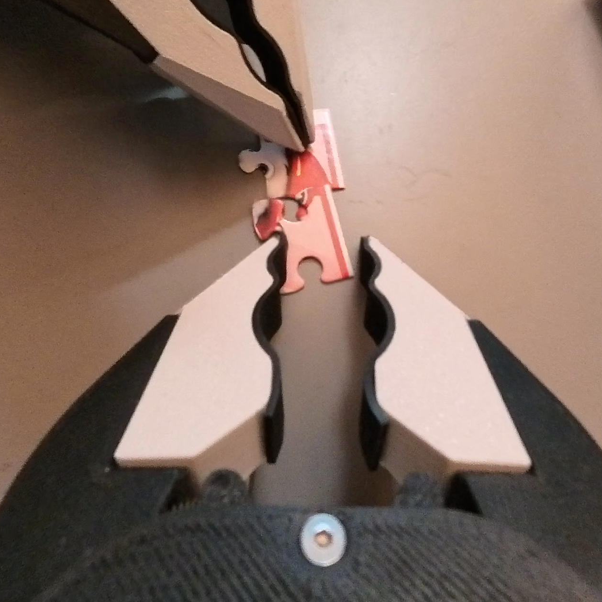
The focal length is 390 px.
What is the direct line distance between point (445, 355) and point (189, 417), in metres? Answer in a sentence.
=> My estimate is 0.053 m.
please estimate depth for point (10, 306)
I need it in metres. Answer in a sentence.
=> Point (10, 306) sits about 0.157 m away.
Point (230, 401) — depth, in metres? Tell me briefly.
=> 0.075 m.
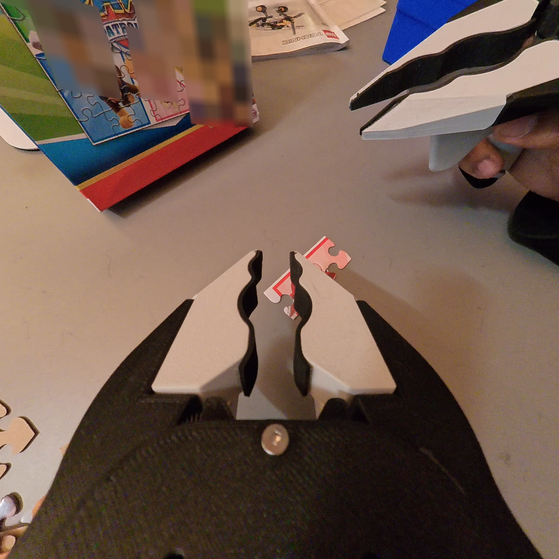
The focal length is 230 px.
What is the direct line distance between point (469, 196) and point (171, 209), in metres? Answer in a sentence.
=> My estimate is 0.307 m.
please estimate depth for point (255, 454)
I need it in metres. Answer in a sentence.
=> Point (255, 454) sits about 0.048 m away.
Point (171, 209) — depth, in metres? Tell me briefly.
=> 0.216 m.
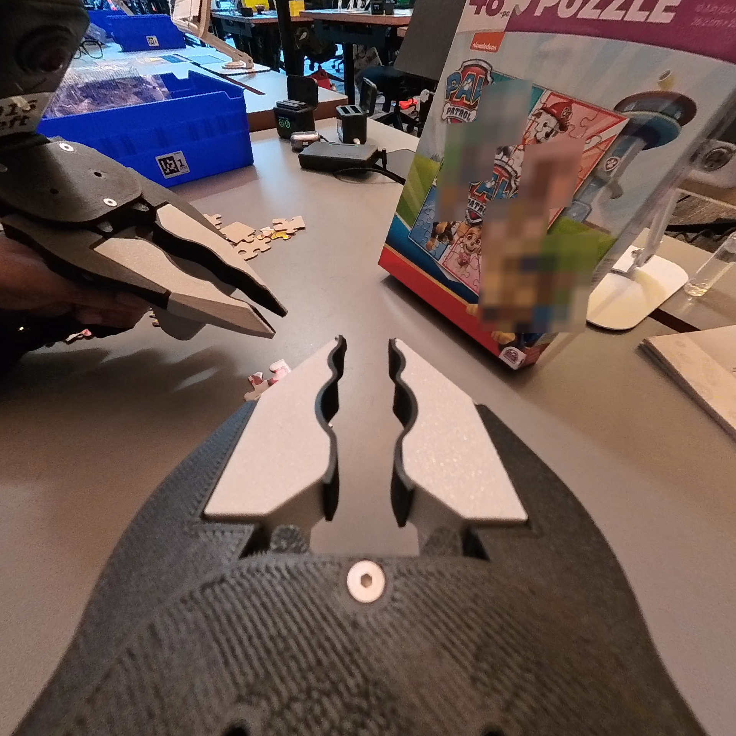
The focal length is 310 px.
What is the direct line distance between point (231, 280) and point (293, 450), in metres? Answer in a sentence.
=> My estimate is 0.180 m.
please estimate depth for point (719, 80)
I need it in metres. Answer in a sentence.
=> Point (719, 80) sits about 0.141 m away.
Point (508, 445) — depth, in metres? Tell me briefly.
=> 0.079 m.
